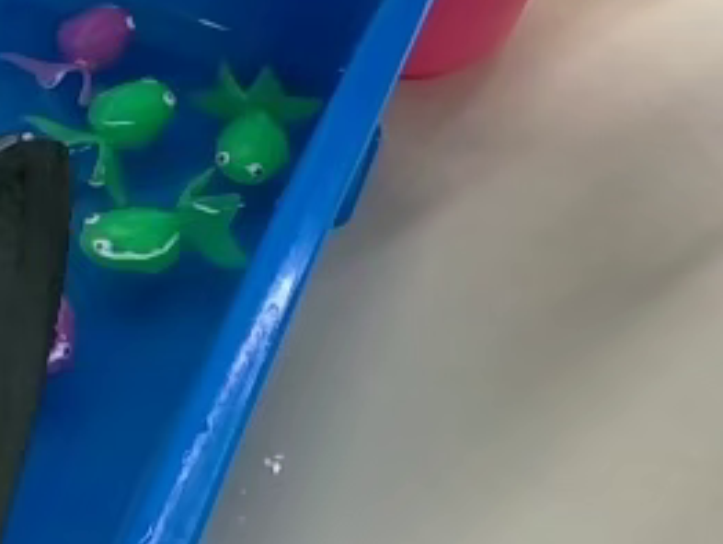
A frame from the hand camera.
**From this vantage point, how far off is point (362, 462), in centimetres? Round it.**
25

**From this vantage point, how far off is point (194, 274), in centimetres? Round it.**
26

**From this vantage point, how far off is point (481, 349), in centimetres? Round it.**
28

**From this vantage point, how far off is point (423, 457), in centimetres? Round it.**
26

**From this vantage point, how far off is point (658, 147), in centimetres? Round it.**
35

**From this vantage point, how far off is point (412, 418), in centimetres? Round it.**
26

